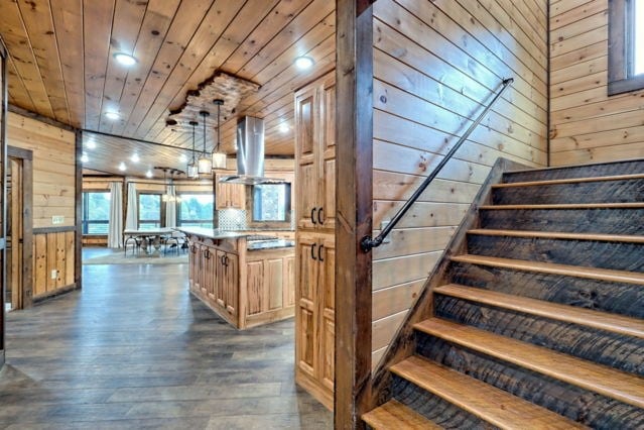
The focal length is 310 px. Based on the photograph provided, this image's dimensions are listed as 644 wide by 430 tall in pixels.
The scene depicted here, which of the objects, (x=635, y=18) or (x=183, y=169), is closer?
(x=635, y=18)

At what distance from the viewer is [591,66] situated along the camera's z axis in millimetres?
3539

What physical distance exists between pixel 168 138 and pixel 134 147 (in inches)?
52.9

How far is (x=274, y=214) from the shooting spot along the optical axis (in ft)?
23.4

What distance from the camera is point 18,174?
415cm

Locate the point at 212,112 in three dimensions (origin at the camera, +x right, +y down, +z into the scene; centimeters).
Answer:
(-145, -135, 407)

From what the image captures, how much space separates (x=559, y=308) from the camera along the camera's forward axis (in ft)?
5.39

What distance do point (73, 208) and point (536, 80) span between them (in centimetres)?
687

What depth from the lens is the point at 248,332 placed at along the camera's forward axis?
3.38m

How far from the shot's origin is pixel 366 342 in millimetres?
1613

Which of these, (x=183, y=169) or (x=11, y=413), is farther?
(x=183, y=169)

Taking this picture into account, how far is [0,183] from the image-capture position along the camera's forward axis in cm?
253

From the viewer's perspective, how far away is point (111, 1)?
6.57 ft

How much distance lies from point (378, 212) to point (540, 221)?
4.41 feet

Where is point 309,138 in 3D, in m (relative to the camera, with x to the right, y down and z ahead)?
(-0.09, -0.57, 2.31)

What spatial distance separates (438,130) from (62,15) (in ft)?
8.91

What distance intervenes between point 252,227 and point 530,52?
5.64 meters

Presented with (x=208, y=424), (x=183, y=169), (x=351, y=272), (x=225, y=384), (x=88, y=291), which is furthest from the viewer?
(x=183, y=169)

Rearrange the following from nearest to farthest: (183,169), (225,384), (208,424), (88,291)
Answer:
(208,424), (225,384), (88,291), (183,169)

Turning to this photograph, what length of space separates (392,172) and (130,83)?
306cm

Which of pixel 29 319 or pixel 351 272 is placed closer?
pixel 351 272

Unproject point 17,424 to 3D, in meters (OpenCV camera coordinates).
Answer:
(-1.89, 1.30, 1.92)

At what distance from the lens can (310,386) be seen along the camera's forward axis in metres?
2.27
